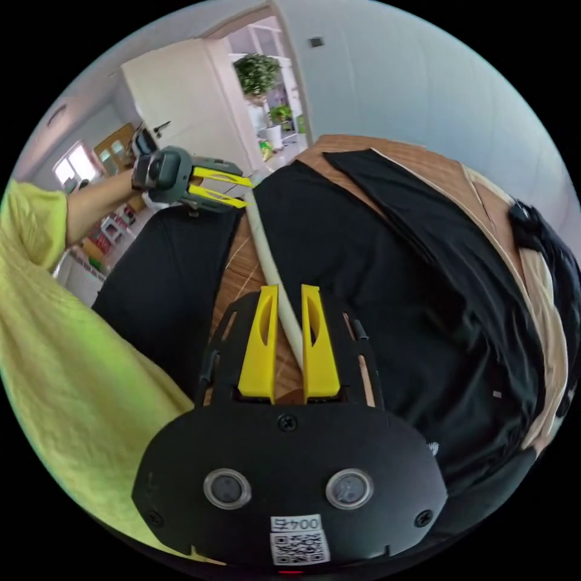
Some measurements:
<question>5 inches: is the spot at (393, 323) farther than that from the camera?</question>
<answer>yes</answer>
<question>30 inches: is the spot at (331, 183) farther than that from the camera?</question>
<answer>no</answer>
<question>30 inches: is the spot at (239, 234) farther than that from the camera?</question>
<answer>no</answer>
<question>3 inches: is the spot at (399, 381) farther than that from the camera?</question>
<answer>yes</answer>
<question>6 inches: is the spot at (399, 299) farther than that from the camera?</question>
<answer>yes</answer>
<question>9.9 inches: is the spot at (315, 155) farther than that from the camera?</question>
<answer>yes</answer>
